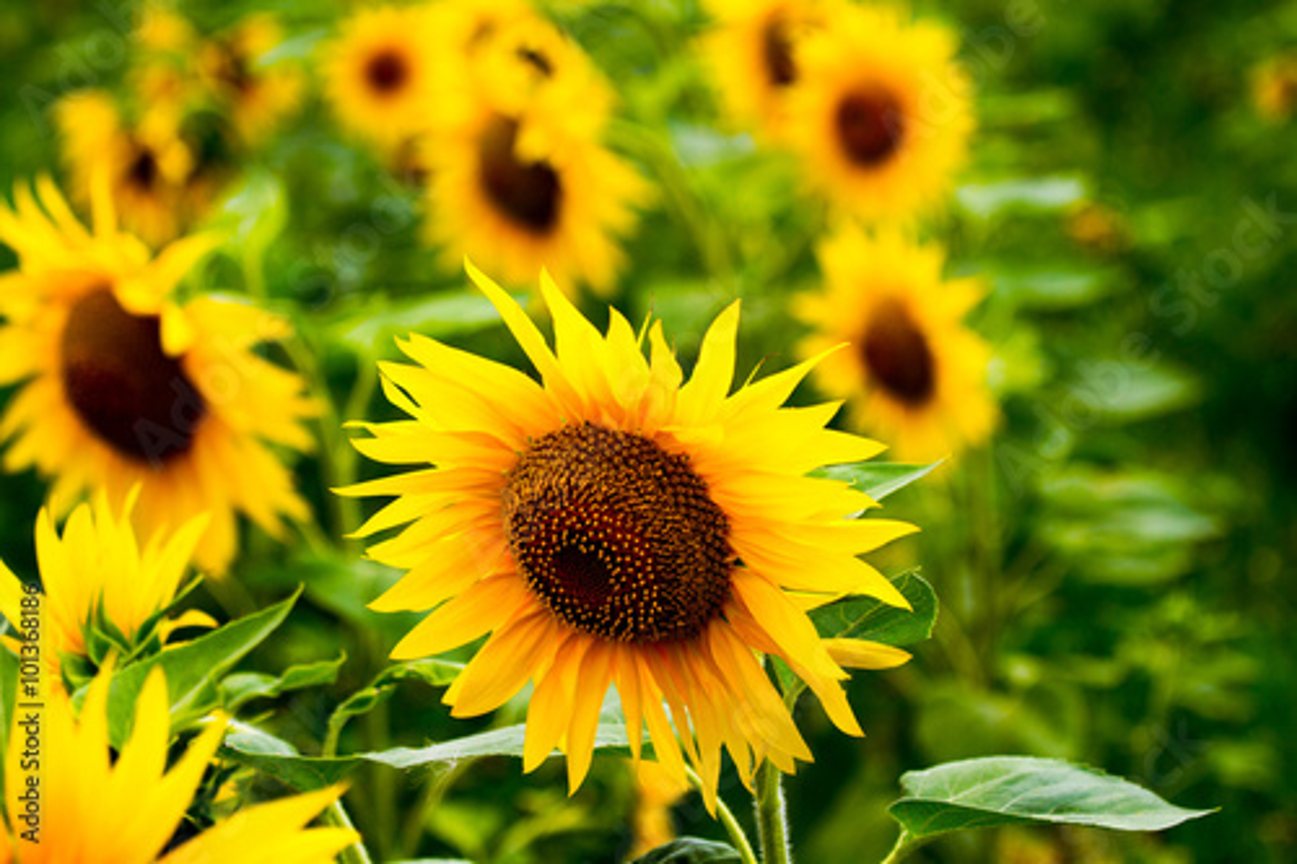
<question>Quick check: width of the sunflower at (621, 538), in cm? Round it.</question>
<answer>roughly 17 cm</answer>
